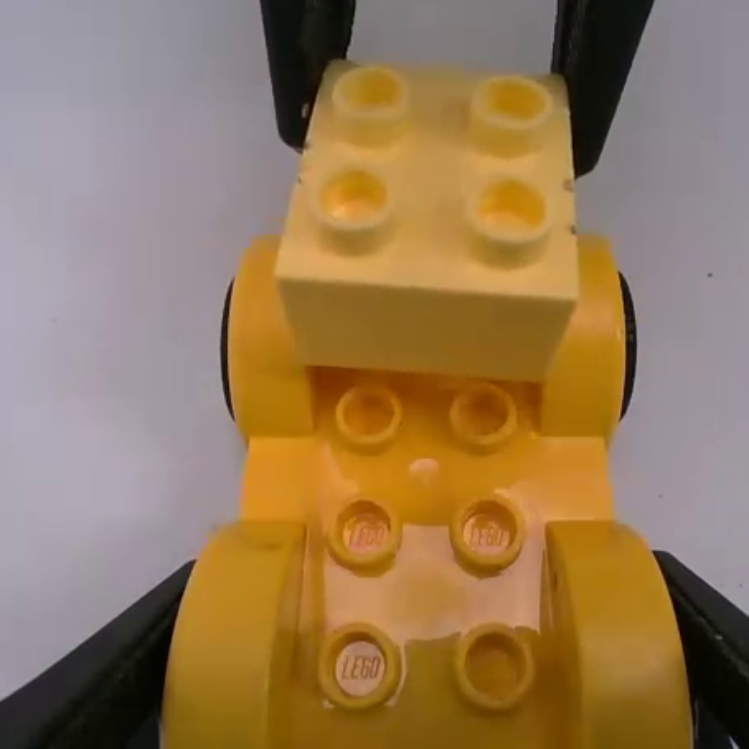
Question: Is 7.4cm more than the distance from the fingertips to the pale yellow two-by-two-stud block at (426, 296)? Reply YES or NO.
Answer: YES

